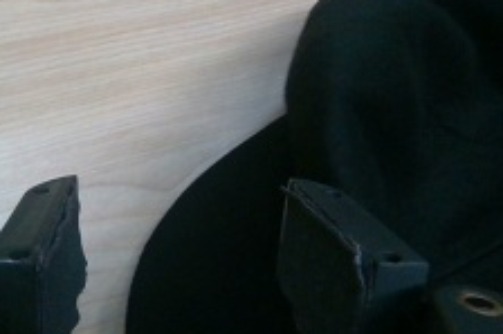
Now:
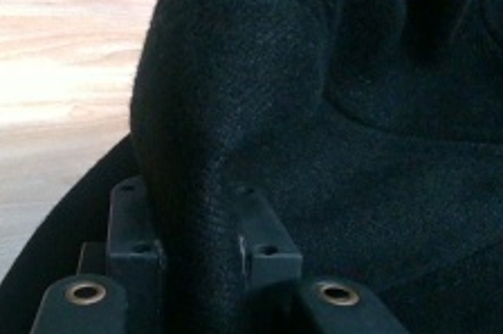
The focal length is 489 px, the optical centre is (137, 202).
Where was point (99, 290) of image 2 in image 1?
on the gripper
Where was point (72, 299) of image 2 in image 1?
on the gripper
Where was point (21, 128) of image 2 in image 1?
out of view
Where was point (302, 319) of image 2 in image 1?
on the gripper
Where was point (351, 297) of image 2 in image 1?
on the gripper
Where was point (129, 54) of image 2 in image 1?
out of view
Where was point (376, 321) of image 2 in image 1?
on the gripper
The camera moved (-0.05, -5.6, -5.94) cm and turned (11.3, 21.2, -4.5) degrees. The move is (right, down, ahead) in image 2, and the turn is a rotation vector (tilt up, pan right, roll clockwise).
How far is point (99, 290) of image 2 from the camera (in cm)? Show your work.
Match in image 1: it moves with the camera, so can't triangulate
Depth by eye ≈ 7.4 cm
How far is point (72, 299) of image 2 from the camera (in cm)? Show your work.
Match in image 1: it moves with the camera, so can't triangulate
Depth by eye ≈ 7.2 cm
